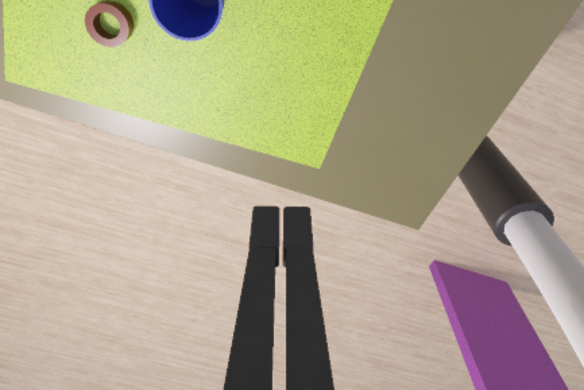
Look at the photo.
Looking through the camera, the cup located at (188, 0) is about 47 centimeters away.
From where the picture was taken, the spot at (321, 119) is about 57 centimeters away.
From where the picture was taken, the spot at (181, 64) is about 53 centimeters away.
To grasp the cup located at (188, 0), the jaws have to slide left.
